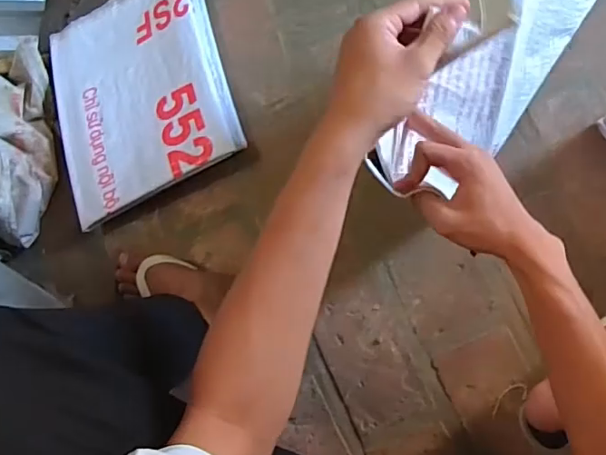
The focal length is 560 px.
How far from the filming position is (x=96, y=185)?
2.599 feet

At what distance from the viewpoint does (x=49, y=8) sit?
36.60 inches

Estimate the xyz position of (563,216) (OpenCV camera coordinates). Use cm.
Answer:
(34.2, -1.0, 68.1)

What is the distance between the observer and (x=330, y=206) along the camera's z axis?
15.23 inches

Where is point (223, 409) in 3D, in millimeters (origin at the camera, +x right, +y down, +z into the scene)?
(-60, 124, 371)

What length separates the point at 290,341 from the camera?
39.5 cm

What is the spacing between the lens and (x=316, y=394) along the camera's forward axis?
720mm

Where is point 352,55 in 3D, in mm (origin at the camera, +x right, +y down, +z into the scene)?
(32, -122, 387)

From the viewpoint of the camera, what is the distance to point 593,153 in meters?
0.685

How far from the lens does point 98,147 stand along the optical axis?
80.3 cm

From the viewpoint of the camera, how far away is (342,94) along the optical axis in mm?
375

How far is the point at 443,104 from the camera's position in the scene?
0.582 meters

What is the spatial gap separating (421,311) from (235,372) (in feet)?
1.282
